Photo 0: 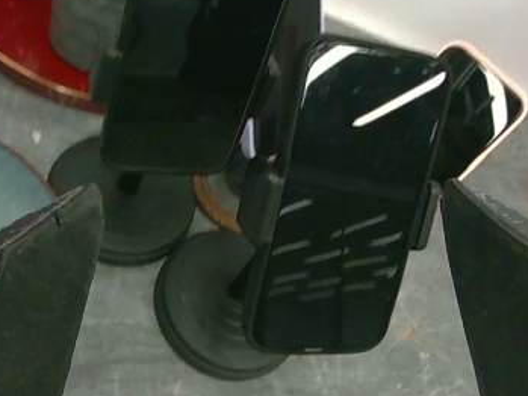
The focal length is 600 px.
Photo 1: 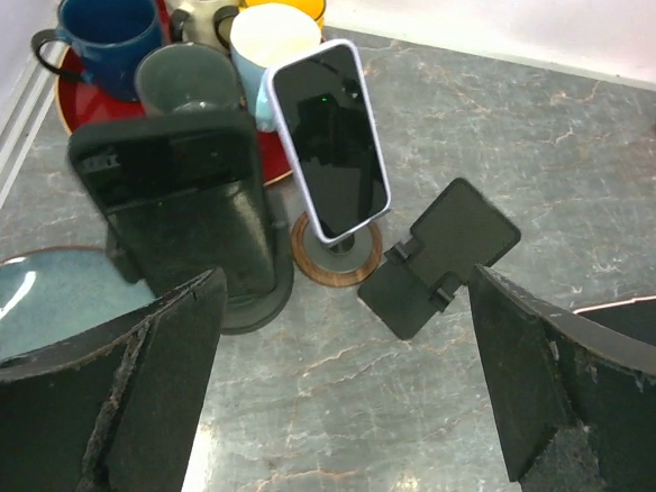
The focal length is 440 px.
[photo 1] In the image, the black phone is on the left.
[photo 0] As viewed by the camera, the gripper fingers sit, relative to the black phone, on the left.
